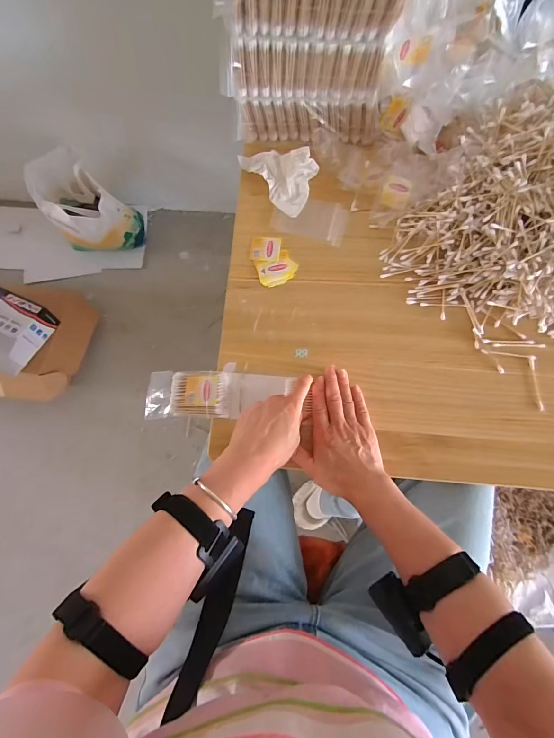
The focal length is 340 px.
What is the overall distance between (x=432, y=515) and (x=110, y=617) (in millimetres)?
412

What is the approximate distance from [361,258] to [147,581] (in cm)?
49.1

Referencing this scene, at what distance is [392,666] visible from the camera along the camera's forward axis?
36.0cm

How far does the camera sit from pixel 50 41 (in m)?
1.861

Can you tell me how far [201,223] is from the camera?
125.0cm

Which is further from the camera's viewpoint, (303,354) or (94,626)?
(303,354)

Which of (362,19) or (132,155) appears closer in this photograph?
(362,19)

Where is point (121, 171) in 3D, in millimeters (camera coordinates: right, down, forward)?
(-546, -698, 1196)

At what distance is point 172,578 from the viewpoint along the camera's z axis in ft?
0.932

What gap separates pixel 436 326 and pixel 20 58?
2721mm

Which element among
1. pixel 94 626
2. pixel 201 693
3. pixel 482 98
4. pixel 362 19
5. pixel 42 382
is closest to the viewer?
pixel 94 626

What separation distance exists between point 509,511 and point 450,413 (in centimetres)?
62.0

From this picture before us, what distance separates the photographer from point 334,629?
0.369 m

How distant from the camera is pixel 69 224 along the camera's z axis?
3.357ft

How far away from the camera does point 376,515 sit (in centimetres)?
38.1

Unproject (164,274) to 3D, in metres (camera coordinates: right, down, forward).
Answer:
(-0.416, -0.349, 1.255)

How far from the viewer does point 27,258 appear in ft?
4.715

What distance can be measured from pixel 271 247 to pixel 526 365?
41.9 centimetres

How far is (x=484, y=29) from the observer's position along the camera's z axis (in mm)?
463

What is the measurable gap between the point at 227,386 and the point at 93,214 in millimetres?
883

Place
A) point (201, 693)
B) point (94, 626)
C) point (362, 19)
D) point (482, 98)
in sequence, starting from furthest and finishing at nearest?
point (482, 98), point (362, 19), point (201, 693), point (94, 626)

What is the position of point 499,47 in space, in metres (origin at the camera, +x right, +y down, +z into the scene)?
(0.324, -0.469, 0.494)

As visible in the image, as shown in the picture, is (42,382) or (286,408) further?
(42,382)
